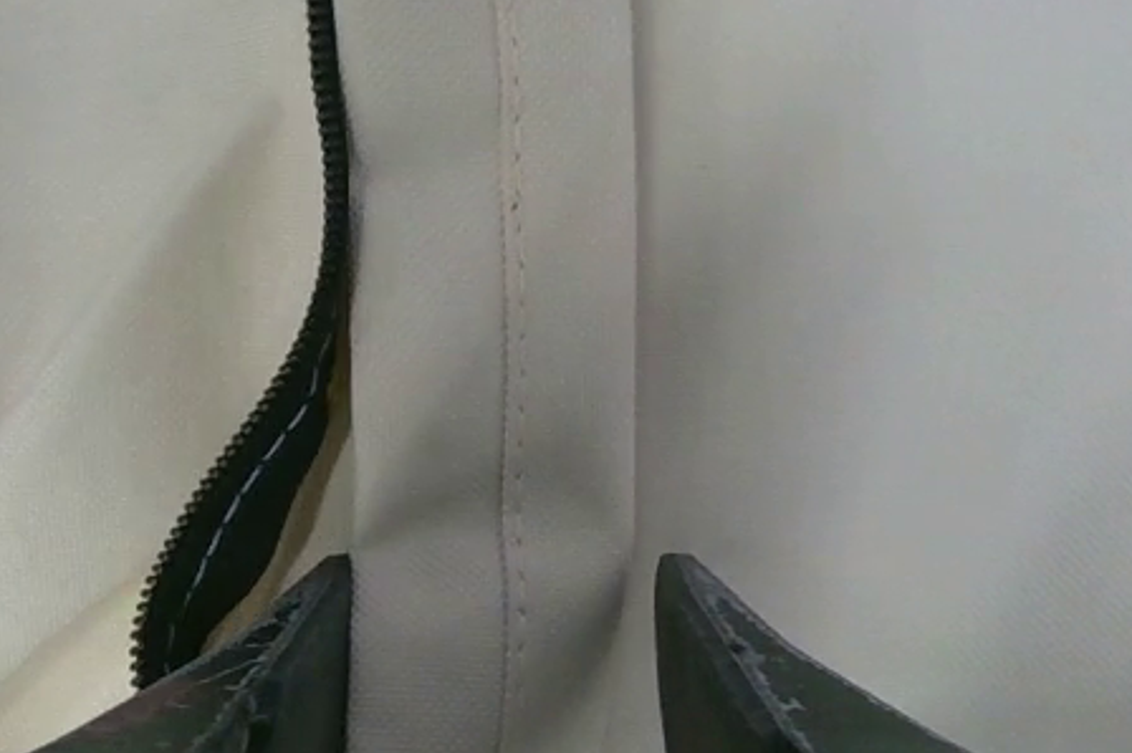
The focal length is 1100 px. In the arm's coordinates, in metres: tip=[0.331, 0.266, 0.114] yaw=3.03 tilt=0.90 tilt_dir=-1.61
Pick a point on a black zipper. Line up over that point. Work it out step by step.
Black zipper: at (223, 539)
Spot straight below the gripper: (512, 572)
Gap right in the image ~ -0.034 m
Gap up in the image ~ 0.005 m
Image right, in the arm's axes = (cos(yaw), sin(yaw)) = (cos(3.03), sin(3.03)) = (-0.994, 0.111)
Image up, in the arm's axes = (-sin(yaw), cos(yaw)) = (-0.111, -0.994)
Move = gap right * image right + gap up * image up = -0.034 * (-0.994, 0.111) + 0.005 * (-0.111, -0.994) = (0.033, -0.009) m
Goal = tip + move = (0.331, 0.266) + (0.033, -0.009) = (0.364, 0.257) m
Distance to move = sqrt(0.033**2 + (-0.009)**2) = 0.034 m
Lined up to begin with (within 0.02 m)? 0.034 >= 0.02, so no
